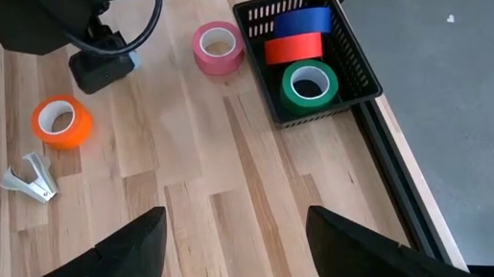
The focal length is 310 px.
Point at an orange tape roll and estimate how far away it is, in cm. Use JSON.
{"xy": [66, 139], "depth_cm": 34.6}
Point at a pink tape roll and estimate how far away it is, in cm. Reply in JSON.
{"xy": [218, 32], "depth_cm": 38.1}
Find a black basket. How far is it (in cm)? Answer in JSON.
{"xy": [256, 11], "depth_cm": 36.1}
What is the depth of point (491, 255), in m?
1.06
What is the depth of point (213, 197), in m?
0.34
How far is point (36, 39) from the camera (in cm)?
21.1
